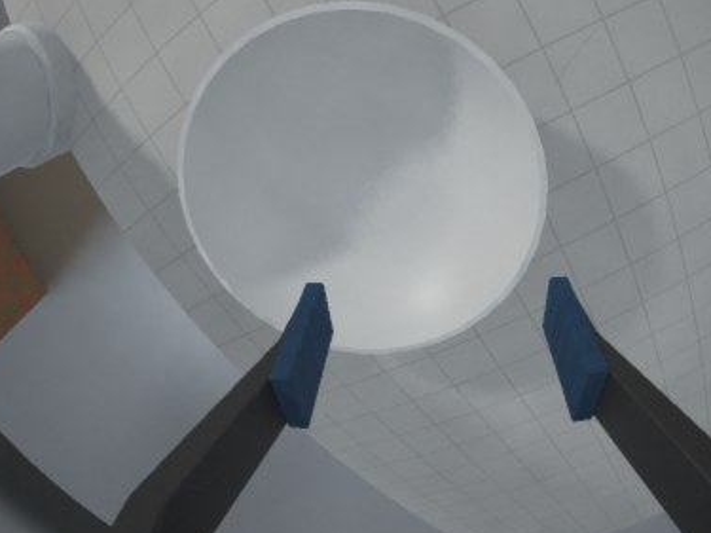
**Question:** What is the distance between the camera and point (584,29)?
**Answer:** 0.142 metres

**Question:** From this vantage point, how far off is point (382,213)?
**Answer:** 0.203 metres

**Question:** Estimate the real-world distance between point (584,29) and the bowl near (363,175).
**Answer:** 0.122 metres

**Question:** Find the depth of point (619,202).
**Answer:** 0.181 metres

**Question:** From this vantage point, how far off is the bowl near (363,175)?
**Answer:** 0.194 metres

